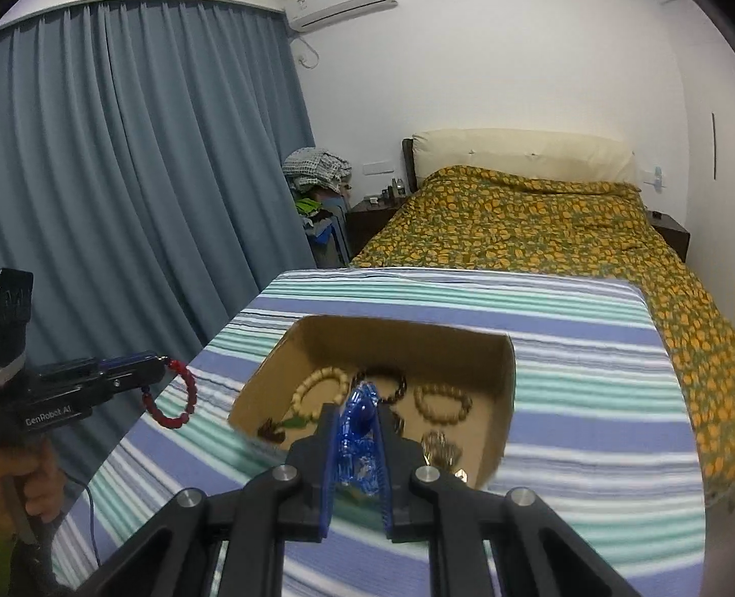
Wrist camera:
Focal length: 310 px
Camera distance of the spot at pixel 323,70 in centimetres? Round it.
About 203 cm.
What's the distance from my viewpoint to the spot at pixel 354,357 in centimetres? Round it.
About 45 cm.
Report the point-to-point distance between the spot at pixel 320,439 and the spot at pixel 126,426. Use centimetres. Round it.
About 153 cm.
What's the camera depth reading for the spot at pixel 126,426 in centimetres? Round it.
About 103 cm.
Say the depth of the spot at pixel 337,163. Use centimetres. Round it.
About 228 cm.
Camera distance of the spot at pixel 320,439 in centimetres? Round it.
About 9 cm.
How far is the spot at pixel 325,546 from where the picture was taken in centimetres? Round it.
About 24 cm.
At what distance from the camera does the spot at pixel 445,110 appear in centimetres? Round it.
About 192 cm.
